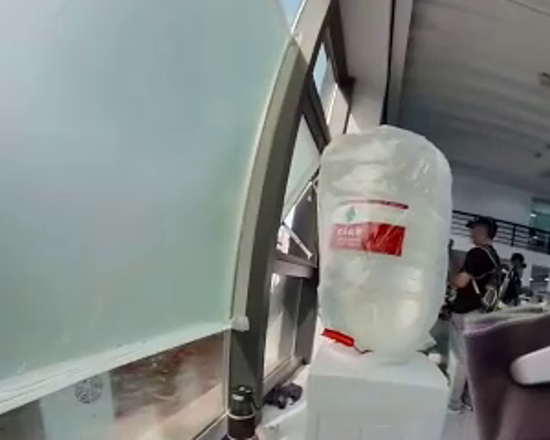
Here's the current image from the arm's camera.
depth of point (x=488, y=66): 178.0 centimetres.
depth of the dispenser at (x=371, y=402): 39.9 centimetres.
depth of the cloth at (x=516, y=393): 12.0 centimetres.
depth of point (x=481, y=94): 208.1 centimetres.
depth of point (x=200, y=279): 89.5 centimetres.
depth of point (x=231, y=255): 105.9 centimetres.
